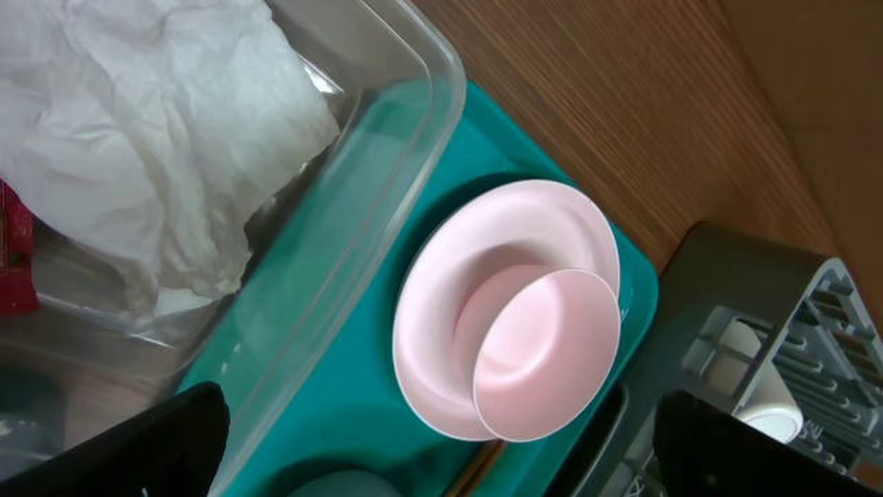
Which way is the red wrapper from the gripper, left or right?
left
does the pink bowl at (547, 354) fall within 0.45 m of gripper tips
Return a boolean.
true
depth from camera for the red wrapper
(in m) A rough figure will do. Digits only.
0.17
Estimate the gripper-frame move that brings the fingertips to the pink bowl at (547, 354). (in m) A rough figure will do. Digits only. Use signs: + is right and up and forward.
0.08, -0.15, 0.20
